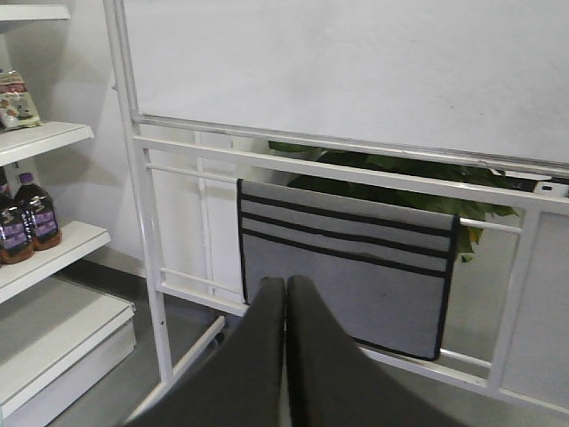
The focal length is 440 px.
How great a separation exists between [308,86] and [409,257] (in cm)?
32.6

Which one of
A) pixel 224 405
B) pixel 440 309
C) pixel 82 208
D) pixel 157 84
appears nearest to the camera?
pixel 224 405

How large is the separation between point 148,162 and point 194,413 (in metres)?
0.94

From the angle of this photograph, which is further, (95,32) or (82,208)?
(82,208)

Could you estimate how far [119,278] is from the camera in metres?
1.66

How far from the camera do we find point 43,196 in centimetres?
113.7

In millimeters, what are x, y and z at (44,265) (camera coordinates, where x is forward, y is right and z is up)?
(1107, -594, -164)

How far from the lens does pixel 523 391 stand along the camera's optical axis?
0.76 m

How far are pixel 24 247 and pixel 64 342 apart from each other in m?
0.29

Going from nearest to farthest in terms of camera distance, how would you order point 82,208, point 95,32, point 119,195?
point 95,32 → point 119,195 → point 82,208

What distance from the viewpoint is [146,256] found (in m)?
1.02

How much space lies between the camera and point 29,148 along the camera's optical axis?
40.47 inches

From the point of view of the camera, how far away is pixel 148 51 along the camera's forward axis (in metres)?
0.82

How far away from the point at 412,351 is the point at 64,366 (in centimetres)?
89.7

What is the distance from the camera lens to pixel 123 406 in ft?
4.04

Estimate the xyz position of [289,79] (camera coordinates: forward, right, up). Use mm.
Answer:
(723, 11, 197)

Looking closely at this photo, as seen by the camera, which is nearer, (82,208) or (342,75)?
(342,75)

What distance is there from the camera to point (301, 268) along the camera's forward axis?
0.84m

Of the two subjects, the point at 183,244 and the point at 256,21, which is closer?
the point at 256,21

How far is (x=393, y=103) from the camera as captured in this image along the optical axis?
0.67 m

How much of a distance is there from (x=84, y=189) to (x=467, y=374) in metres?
1.33

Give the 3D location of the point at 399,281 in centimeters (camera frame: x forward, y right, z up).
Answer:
(75.7, 20.0, -14.0)

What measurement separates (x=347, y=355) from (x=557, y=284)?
71.7 cm
